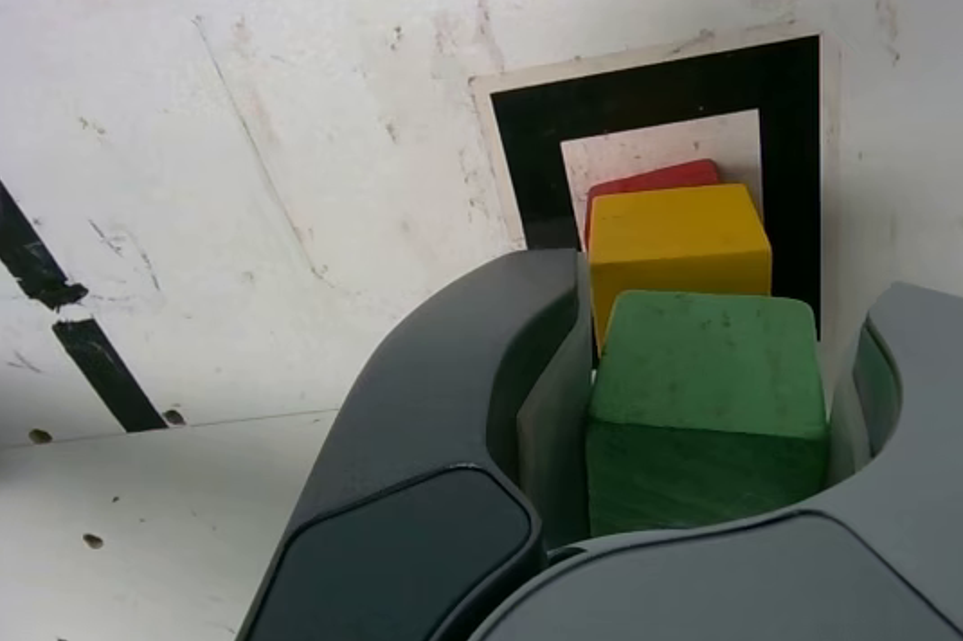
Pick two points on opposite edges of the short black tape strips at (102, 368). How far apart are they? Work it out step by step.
Physical size: about 5.4 cm
Edge pixels: (70, 321), (145, 430)
Size in the image = sqrt((145 - 70)^2 + (430 - 321)^2) = 132 px
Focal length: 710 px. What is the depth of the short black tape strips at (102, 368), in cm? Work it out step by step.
Depth = focal length * physical size / size in the image = 710 * 5.4 / 132 = 29.0 cm
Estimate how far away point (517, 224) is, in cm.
23.8
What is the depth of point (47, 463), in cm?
31.3
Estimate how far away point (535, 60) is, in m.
0.207
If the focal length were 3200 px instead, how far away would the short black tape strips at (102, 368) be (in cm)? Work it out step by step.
Depth = focal length * physical size / size in the image = 3200 * 5.4 / 132 = 130.9 cm
